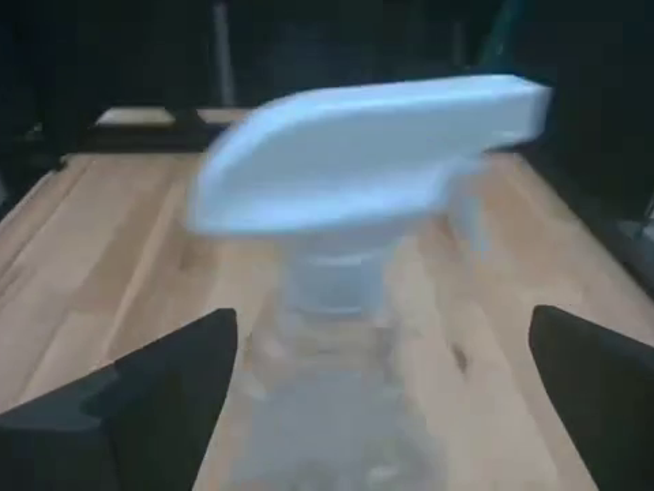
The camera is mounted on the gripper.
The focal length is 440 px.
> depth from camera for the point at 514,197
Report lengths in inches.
Roughly 24.0 in.
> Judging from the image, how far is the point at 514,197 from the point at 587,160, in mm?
Roughly 1249 mm.
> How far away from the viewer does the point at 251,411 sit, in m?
Roughly 0.339 m.
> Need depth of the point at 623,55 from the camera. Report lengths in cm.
Roughly 138.3 cm.
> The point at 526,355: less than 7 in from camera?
No.
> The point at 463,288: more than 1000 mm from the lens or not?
No.
